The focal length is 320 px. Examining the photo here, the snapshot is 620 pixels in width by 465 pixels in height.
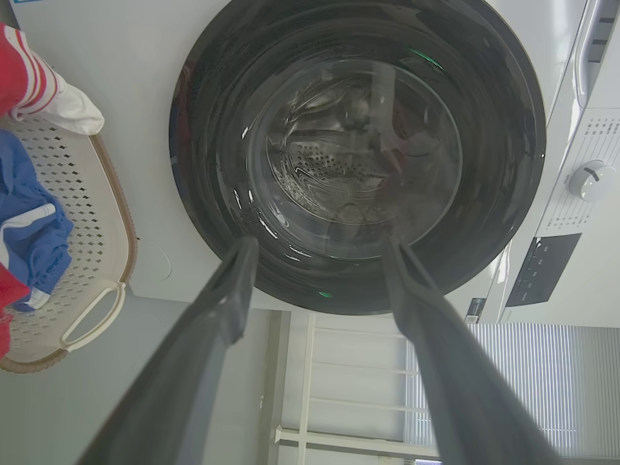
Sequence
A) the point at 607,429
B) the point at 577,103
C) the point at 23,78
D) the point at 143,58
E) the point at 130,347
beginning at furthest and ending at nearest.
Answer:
the point at 607,429 > the point at 130,347 > the point at 143,58 > the point at 577,103 > the point at 23,78

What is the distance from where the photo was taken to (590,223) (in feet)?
1.520

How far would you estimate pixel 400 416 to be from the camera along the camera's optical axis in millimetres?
1832

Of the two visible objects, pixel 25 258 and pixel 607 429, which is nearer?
pixel 25 258

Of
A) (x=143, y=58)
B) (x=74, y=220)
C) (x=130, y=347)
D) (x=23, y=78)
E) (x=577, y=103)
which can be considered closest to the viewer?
(x=23, y=78)

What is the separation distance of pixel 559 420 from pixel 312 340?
147.0 centimetres

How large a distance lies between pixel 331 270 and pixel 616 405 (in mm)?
2088

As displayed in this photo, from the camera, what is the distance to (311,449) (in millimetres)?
1899

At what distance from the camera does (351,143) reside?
0.477 m

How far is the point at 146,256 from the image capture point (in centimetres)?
62.5

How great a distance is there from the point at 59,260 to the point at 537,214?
2.319 feet

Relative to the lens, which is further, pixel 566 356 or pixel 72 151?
pixel 566 356

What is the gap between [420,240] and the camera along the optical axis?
0.489 m

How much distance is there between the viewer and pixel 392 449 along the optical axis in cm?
176.5

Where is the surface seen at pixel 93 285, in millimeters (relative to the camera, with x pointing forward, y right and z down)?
(483, -318, 78)

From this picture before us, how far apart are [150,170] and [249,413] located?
1.529 m

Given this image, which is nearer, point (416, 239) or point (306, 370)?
point (416, 239)

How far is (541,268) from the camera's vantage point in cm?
51.8

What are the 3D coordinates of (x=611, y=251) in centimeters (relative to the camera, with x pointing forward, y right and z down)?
(49.1, 51.1, 3.3)

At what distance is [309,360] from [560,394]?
145.1 centimetres

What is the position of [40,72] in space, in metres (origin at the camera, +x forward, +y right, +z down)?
(0.328, -0.278, -0.165)

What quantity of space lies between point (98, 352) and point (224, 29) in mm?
642

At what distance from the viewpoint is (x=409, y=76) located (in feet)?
1.251
